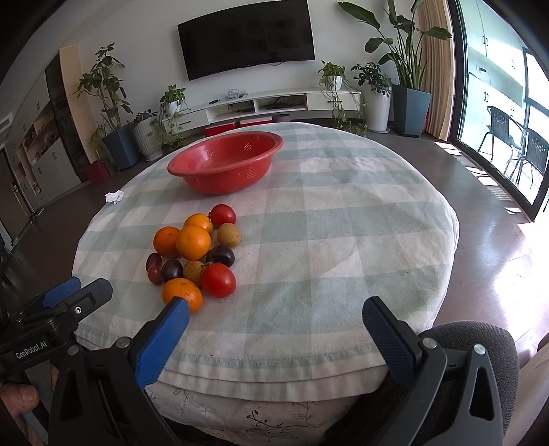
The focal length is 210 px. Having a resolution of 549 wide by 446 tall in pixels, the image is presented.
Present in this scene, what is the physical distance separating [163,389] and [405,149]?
82.26 inches

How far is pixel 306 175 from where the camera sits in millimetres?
335

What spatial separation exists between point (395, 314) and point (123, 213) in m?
0.46

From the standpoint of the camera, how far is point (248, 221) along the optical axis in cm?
26.7

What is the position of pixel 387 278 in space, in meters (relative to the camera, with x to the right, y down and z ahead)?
(0.109, 0.039, 0.181)

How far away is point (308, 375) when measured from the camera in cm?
12.5

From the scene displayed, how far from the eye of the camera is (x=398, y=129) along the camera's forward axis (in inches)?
69.56

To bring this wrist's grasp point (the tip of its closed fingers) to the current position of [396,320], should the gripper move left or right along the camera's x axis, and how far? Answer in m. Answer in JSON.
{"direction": "right", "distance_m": 0.053}

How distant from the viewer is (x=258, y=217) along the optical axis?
0.27 m

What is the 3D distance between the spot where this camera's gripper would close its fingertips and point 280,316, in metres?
0.05

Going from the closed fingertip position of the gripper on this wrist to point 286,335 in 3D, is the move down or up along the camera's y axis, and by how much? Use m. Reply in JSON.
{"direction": "down", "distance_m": 0.042}

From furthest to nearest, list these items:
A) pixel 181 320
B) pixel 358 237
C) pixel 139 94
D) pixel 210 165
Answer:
pixel 139 94 > pixel 210 165 > pixel 358 237 > pixel 181 320

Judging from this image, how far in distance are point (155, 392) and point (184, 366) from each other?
0.04 m

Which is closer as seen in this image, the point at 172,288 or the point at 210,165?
the point at 172,288

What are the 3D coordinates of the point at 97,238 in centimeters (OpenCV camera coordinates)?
(-33.4, 0.1, 29.3)

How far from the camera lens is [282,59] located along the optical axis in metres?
1.56

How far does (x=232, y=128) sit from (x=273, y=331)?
7.458 feet

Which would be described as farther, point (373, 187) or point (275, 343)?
point (373, 187)

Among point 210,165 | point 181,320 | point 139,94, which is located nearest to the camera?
point 181,320

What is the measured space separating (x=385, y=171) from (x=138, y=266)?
0.41m

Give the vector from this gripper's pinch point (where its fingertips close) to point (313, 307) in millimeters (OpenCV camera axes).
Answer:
(32, 23, 42)

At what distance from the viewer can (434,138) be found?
1.71 meters

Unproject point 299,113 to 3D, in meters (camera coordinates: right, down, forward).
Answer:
(0.268, -1.388, 2.029)

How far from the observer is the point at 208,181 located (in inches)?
10.84

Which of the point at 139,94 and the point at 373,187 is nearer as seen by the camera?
the point at 373,187

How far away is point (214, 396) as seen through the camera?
12.1 cm

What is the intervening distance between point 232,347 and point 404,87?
233.0 centimetres
